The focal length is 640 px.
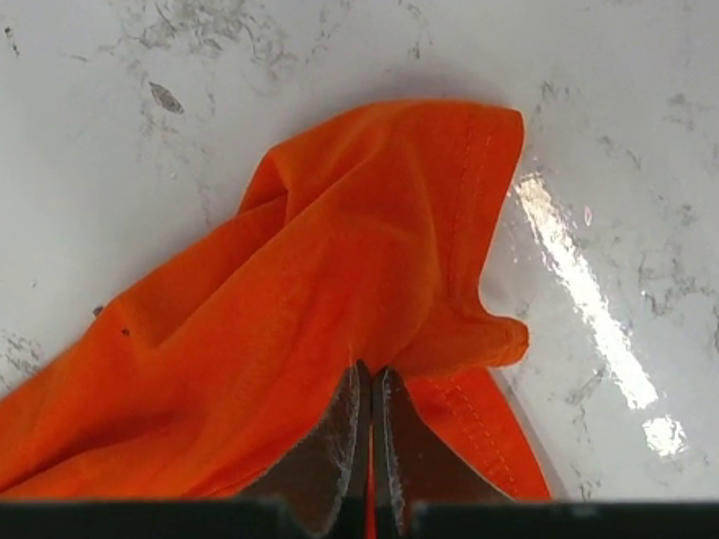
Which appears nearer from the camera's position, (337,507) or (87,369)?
(337,507)

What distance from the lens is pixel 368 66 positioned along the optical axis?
0.663ft

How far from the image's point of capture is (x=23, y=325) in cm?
24.0

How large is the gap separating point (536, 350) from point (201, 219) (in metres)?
0.122

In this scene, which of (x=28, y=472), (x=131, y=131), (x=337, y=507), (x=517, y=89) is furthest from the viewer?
(x=28, y=472)

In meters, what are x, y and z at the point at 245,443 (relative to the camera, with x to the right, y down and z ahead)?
(-0.039, 0.060, 0.220)

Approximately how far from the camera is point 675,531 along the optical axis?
0.032m

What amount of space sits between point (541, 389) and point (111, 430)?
6.08 inches

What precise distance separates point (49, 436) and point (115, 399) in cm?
3.1

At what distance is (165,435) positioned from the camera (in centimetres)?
22.9

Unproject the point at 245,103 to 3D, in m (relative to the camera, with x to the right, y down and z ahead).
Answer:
(-0.037, -0.054, 0.210)

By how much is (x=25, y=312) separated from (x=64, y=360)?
2.4 cm

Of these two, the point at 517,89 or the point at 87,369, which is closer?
the point at 517,89

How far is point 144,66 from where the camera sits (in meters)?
0.213

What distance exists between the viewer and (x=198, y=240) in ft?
0.701

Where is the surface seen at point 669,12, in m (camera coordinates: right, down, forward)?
(0.091, -0.076, 0.186)

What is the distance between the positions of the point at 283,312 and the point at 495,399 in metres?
0.078

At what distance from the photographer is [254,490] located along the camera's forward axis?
8.1cm

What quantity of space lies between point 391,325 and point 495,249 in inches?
1.99

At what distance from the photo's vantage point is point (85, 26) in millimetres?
213

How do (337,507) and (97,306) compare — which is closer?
(337,507)

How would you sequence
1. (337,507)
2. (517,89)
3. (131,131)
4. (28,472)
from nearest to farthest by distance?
(337,507) → (517,89) → (131,131) → (28,472)

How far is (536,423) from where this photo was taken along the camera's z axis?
8.65 inches
